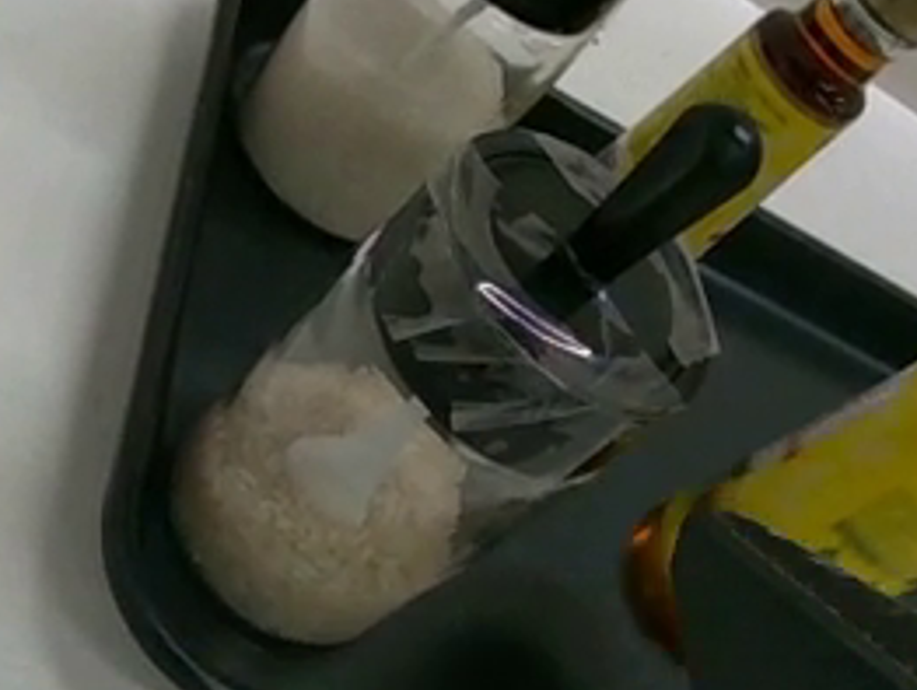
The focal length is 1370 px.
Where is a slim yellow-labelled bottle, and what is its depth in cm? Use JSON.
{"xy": [803, 71], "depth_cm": 34.8}
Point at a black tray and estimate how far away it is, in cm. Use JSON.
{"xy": [516, 688], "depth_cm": 33.4}
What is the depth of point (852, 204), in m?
0.564
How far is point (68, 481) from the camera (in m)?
0.298
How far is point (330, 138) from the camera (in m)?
0.356
